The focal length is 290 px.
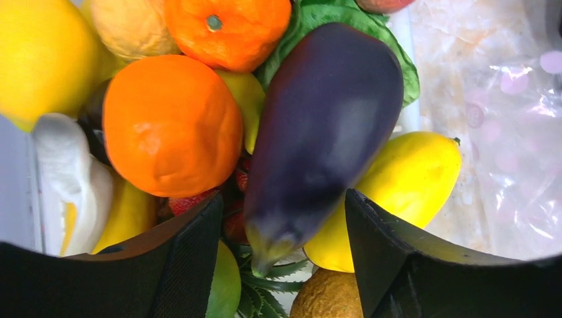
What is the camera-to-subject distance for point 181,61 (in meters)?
0.148

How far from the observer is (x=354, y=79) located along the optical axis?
0.141 meters

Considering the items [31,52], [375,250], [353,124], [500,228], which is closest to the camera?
[375,250]

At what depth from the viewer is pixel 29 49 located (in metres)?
0.163

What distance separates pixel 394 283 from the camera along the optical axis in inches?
3.28

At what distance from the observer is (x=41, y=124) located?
166mm

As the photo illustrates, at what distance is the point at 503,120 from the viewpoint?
0.375 meters

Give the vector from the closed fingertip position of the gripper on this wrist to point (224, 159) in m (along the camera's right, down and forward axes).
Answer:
(-0.035, -0.019, 0.013)

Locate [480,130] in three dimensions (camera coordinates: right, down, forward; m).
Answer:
(0.257, -0.038, 0.374)

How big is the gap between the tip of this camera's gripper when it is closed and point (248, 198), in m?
0.022

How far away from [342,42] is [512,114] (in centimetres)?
35.6

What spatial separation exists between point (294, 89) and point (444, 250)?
101 millimetres

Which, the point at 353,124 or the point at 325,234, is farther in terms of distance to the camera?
the point at 325,234

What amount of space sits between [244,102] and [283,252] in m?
0.097

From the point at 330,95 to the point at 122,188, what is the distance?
0.507 feet

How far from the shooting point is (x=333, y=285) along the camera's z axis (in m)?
0.188

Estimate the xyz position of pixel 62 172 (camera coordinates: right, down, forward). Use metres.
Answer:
(-0.141, 0.009, 0.179)

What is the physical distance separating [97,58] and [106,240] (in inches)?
4.72

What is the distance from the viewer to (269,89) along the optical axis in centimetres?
16.0

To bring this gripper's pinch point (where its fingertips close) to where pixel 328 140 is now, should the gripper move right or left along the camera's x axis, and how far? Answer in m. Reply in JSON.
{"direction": "right", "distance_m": 0.021}

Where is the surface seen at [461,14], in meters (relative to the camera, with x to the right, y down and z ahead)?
(0.233, -0.192, 0.375)

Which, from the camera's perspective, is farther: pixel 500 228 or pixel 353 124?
pixel 500 228

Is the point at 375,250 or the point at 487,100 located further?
the point at 487,100

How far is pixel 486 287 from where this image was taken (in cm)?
5.0

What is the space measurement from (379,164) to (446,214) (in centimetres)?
26.0

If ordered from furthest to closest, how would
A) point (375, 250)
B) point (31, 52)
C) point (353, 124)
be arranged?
1. point (31, 52)
2. point (353, 124)
3. point (375, 250)

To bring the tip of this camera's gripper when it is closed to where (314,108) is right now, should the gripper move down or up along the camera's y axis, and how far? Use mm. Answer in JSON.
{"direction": "up", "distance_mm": 44}
